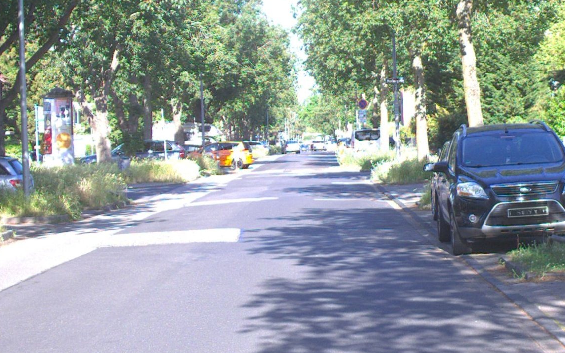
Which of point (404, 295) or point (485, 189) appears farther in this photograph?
point (485, 189)

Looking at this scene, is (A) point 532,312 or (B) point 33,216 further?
(B) point 33,216

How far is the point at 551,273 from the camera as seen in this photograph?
17211mm

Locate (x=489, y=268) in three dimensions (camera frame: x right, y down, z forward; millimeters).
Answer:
(2390, 1055, 19563)

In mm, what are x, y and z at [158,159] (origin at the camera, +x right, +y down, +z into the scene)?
(-4740, -638, 65153)

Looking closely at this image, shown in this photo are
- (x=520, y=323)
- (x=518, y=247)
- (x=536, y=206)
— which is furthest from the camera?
(x=518, y=247)

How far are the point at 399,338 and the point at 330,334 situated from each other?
53 cm

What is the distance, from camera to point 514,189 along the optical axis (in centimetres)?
2138

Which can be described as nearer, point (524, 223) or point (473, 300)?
point (473, 300)

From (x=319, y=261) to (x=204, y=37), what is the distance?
176 ft

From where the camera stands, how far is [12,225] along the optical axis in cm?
2918

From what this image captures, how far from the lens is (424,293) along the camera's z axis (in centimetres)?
1674

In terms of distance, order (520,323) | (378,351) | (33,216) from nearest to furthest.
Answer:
1. (378,351)
2. (520,323)
3. (33,216)

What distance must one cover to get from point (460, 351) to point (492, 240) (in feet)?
32.1

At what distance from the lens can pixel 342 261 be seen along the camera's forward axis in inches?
805

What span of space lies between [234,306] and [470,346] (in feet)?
11.4

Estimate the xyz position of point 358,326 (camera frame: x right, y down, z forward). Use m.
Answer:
(0.61, 1.21, 13.83)

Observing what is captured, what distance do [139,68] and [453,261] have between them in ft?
157

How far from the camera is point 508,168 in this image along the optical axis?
71.9ft

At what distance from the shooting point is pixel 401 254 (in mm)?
21587

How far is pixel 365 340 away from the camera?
12.8 m

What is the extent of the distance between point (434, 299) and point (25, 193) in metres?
21.3

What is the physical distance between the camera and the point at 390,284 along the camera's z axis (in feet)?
57.9
